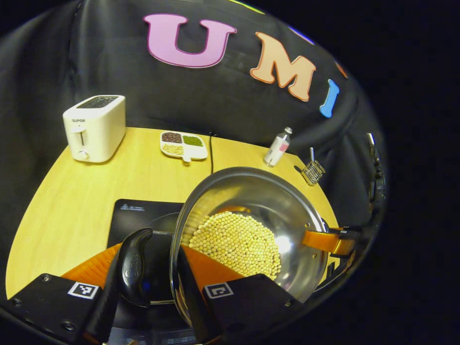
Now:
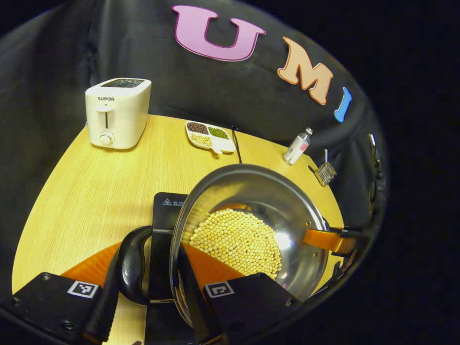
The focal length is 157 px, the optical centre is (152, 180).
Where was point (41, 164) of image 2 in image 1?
[33, 176]
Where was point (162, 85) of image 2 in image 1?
[140, 97]
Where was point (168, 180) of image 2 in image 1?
[137, 189]
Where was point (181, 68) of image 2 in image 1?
[156, 79]
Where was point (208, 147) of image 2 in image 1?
[179, 155]
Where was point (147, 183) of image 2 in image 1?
[119, 192]
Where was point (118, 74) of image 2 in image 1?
[99, 90]
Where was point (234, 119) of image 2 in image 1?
[212, 125]
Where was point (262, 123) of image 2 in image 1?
[241, 127]
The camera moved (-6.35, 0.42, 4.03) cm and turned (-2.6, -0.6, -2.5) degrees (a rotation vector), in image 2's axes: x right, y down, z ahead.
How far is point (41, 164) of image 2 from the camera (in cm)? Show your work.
In image 1: (33, 176)
Lens distortion: too large to triangulate
Depth ≈ 37.2 cm
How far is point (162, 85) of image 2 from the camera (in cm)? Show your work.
In image 1: (140, 97)
Lens distortion: too large to triangulate
Depth ≈ 47.3 cm
